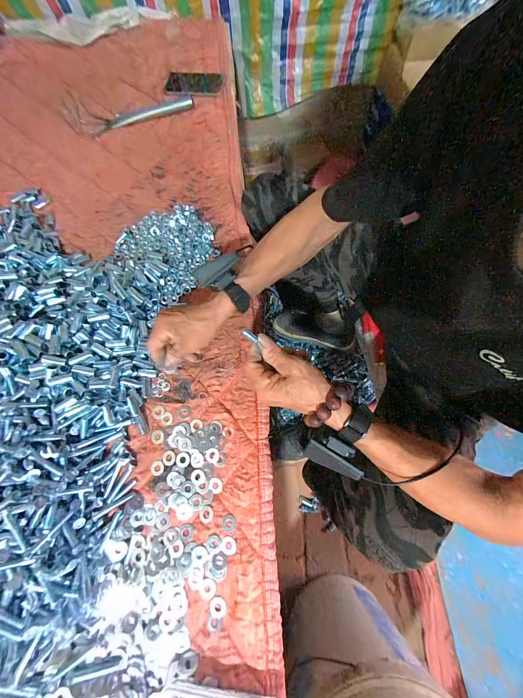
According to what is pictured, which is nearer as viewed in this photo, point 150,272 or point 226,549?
point 226,549

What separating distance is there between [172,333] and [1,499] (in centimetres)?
30.6

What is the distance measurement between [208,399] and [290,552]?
0.607 metres

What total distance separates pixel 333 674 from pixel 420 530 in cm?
35.6

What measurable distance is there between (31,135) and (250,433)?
85.6 centimetres

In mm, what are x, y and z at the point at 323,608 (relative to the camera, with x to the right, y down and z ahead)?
(140, 588, 592)

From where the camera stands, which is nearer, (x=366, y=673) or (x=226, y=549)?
(x=226, y=549)

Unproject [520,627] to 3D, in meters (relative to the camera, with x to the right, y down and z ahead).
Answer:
(0.704, 0.757, 0.708)

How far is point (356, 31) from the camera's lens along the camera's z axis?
2.786 feet

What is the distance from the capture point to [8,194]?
560mm

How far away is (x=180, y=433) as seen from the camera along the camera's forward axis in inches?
16.41

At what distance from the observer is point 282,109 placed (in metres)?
1.038

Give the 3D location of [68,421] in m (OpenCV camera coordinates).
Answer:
(-0.289, 0.108, 0.390)

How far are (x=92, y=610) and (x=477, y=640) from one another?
95.6 centimetres

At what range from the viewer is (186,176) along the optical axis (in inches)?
23.46

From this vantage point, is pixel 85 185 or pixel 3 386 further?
pixel 85 185

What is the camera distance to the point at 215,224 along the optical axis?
21.83 inches

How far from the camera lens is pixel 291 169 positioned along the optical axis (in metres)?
1.217

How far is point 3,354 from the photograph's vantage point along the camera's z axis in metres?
0.397

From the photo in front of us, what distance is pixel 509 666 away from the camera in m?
0.656

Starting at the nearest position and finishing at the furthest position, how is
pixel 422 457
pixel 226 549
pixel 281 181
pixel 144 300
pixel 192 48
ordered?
pixel 422 457
pixel 226 549
pixel 144 300
pixel 281 181
pixel 192 48

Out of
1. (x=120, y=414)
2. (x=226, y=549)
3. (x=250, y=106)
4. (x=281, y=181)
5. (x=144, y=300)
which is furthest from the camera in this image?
(x=250, y=106)

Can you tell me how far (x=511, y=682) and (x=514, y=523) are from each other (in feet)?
2.658
